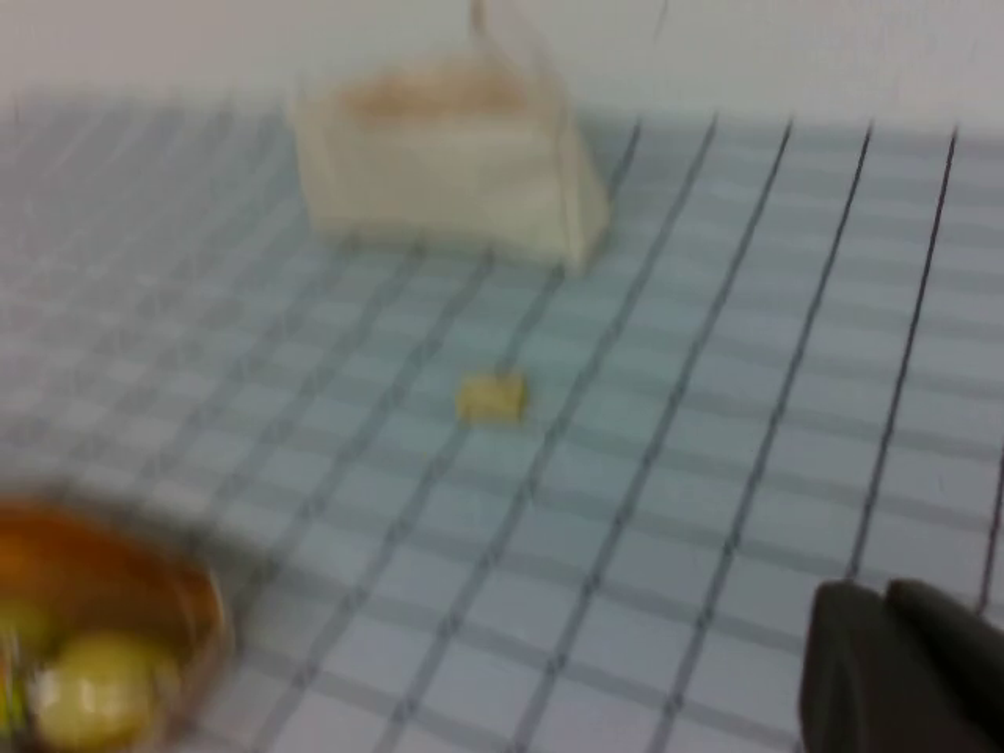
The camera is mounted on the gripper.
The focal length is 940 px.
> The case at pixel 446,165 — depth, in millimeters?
approx. 536 millimeters
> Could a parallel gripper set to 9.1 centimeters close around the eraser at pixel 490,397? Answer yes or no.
yes
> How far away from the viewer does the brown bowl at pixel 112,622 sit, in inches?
approx. 16.9 inches
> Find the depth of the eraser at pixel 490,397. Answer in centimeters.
approx. 50.1 centimeters
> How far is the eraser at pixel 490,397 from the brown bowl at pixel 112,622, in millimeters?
approx. 210 millimeters
